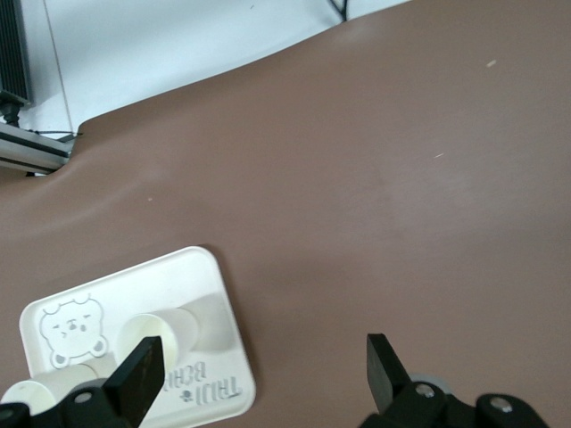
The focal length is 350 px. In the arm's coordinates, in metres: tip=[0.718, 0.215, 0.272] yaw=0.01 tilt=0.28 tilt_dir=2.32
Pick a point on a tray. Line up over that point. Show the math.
Tray: pixel (213, 294)
Going straight down, the gripper lands at: (318, 281)
Offset right in the image ≈ -0.138 m
Offset up in the image ≈ -0.018 m
Image right, in the arm's axes = (cos(yaw), sin(yaw)) = (cos(0.01), sin(0.01)) = (1.000, 0.010)
Image up, in the arm's axes = (-sin(yaw), cos(yaw)) = (-0.010, 1.000)
Move = offset right × image right + offset up × image up = -0.138 × (1.000, 0.010) + (-0.018) × (-0.010, 1.000) = (-0.138, -0.019) m
Goal = tip + move = (0.718, 0.215) + (-0.138, -0.019) = (0.580, 0.196) m
Length of the move = √((-0.138)² + (-0.019)²) = 0.139 m
Lined up before the move (within 0.02 m)? 0.139 ≥ 0.02, so no
